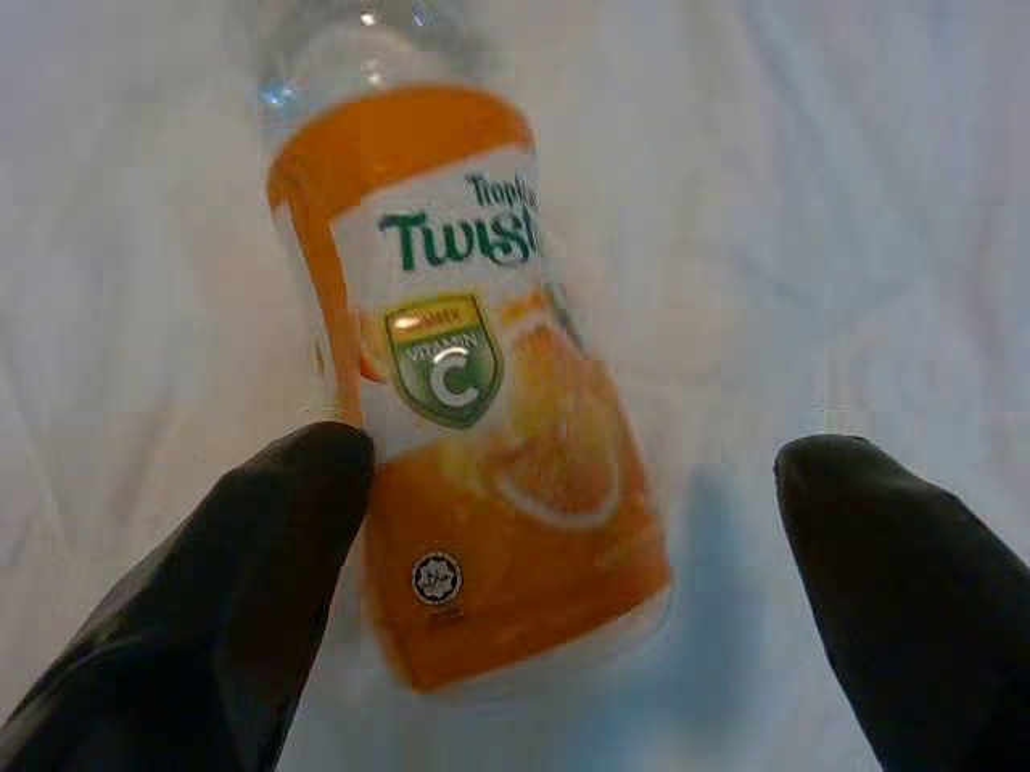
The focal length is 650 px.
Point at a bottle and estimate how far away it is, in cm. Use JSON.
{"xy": [517, 562], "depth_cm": 10.4}
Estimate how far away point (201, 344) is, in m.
0.158
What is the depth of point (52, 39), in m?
0.175
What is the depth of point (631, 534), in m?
0.111
